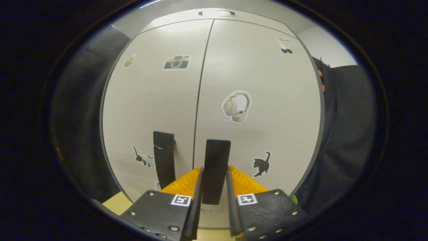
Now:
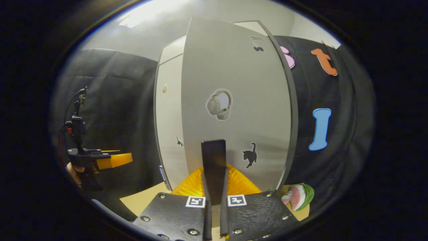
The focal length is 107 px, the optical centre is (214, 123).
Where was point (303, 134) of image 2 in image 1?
hidden
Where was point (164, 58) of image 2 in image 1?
[147, 25]
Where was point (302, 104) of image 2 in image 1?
hidden
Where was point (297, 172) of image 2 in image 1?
hidden
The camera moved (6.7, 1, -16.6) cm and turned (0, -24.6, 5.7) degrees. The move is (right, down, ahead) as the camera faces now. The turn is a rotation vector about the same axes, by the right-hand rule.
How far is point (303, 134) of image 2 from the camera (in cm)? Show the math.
Match in image 1: hidden, so can't triangulate
Depth by eye ~ 49.2 cm
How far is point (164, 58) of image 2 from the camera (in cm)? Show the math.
Match in image 1: (147, 25)
Lens distortion: too large to triangulate
Depth by eye ~ 38.2 cm
